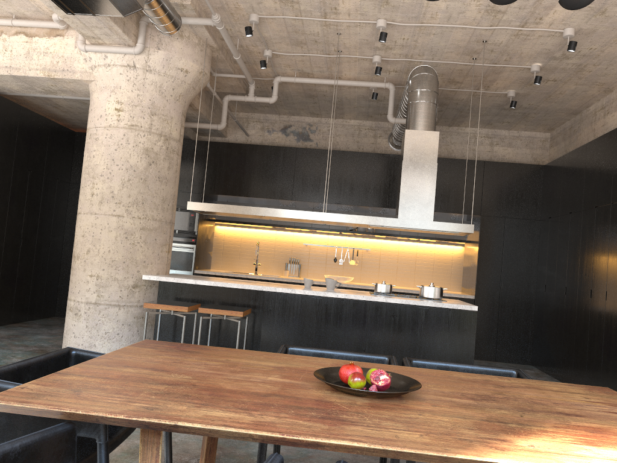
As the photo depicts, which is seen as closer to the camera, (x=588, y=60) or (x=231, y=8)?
(x=231, y=8)

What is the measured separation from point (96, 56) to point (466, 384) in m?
5.11

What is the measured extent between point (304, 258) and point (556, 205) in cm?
408

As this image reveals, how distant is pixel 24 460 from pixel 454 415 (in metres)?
1.36

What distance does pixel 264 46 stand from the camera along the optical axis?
6.48m

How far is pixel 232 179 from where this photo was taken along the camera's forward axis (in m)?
8.48

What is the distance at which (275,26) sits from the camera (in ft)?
19.3

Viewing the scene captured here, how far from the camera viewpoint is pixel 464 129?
927 centimetres

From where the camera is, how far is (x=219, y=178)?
851 cm

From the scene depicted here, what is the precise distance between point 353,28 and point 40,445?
5.26 meters

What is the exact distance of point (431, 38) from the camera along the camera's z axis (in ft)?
19.2

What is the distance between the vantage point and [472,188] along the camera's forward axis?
26.8ft

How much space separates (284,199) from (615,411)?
655 centimetres

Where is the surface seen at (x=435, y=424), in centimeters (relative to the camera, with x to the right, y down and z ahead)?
(42, 64, 176)

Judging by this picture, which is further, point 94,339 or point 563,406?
point 94,339

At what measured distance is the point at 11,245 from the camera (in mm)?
7336

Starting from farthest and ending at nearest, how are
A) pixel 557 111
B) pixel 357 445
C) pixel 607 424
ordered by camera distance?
pixel 557 111 → pixel 607 424 → pixel 357 445

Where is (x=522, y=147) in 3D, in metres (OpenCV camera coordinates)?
(3.66, -1.44, 9.17)

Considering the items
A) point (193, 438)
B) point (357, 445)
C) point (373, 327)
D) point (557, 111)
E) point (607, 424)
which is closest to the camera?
point (357, 445)

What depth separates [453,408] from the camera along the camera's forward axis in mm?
1993

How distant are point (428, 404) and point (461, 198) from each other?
6560mm

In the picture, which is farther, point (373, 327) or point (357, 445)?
point (373, 327)

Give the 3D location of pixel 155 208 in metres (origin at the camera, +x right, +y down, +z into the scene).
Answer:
(-1.69, -0.25, 5.91)
